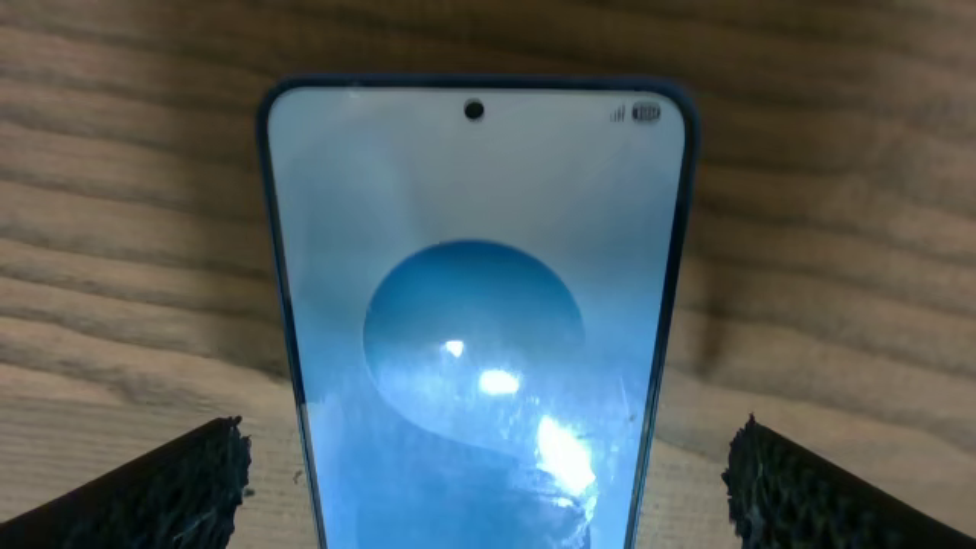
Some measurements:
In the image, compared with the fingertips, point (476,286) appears higher.
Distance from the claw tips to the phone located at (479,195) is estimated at 4.8 cm.
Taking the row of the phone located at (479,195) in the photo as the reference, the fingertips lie below it.
